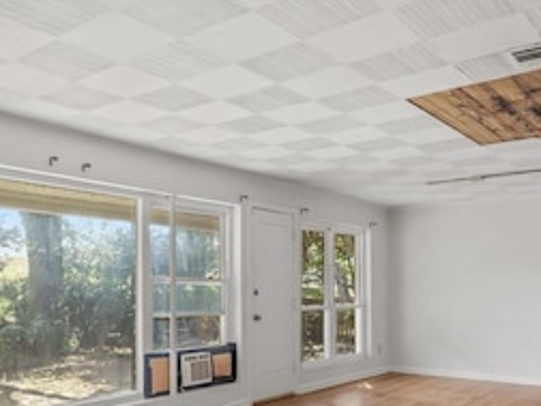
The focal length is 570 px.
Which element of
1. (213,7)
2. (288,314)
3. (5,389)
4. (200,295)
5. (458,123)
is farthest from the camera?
(288,314)

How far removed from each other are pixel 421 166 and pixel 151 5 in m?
4.33

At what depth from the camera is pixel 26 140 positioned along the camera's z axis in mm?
4204

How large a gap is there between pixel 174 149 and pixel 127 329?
1738mm

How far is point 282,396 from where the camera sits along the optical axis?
677cm

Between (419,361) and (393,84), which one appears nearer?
(393,84)

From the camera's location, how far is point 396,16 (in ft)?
9.88

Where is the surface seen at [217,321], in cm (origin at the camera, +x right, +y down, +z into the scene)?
(-60, 130, 610)

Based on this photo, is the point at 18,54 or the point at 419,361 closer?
the point at 18,54

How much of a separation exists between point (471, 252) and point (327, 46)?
6.46 meters

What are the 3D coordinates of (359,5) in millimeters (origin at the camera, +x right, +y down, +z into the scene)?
(371, -885, 2876)

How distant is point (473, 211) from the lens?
9034mm

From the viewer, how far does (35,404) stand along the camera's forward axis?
412cm

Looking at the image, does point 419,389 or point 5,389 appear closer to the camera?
point 5,389

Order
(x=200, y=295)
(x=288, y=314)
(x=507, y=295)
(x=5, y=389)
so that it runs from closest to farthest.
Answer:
(x=5, y=389)
(x=200, y=295)
(x=288, y=314)
(x=507, y=295)

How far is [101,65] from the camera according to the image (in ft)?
10.9

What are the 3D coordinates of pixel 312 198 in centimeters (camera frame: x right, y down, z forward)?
(47, -1, 770)

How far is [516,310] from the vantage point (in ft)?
28.1

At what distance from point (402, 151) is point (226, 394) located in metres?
3.00

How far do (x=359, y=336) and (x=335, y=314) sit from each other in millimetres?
833

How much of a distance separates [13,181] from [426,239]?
6713 mm

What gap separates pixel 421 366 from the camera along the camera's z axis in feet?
29.7

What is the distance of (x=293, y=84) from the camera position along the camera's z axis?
12.6 ft
